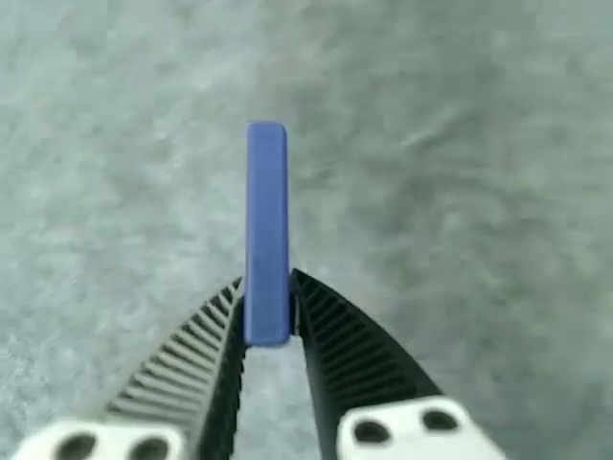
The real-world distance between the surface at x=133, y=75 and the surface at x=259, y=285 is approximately 3 in.
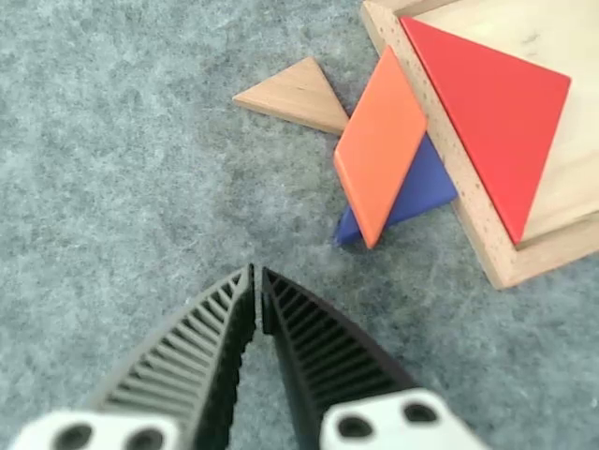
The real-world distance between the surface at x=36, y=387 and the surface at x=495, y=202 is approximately 6 in.
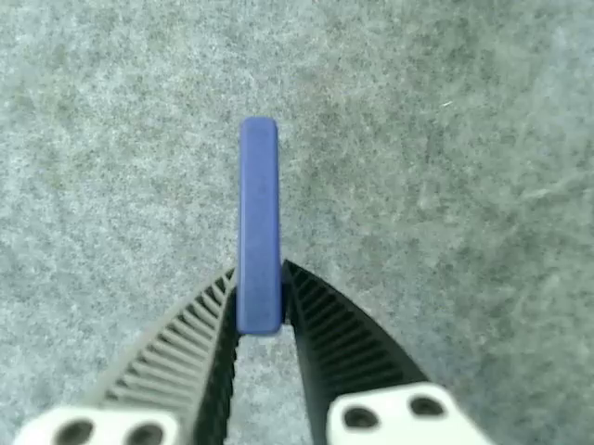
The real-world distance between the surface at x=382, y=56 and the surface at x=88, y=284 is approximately 5 in.
